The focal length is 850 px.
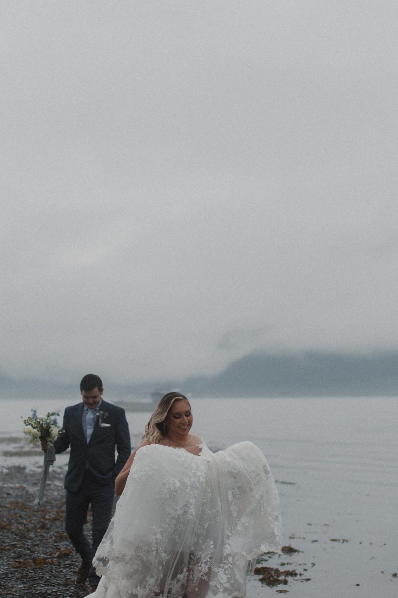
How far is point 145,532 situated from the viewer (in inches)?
330

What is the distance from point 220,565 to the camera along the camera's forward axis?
339 inches

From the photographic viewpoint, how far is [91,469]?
40.4 feet

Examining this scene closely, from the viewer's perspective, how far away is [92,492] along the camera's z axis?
40.8 feet

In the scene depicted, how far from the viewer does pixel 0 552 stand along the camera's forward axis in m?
17.4

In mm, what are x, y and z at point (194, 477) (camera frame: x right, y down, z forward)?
(-58, 1809, 8422)

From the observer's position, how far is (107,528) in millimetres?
11883

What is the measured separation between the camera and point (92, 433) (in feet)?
40.4

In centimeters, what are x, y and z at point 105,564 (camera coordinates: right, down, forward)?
(-102, 290, 907)

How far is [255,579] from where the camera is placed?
1594 centimetres

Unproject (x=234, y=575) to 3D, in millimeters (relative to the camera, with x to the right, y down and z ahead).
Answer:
(348, 2863, 8714)

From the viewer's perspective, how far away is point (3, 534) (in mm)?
20258

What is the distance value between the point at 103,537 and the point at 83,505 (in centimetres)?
222

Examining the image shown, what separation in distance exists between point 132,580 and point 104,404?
160 inches

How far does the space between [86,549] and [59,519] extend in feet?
37.4

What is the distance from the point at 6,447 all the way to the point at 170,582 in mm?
58406
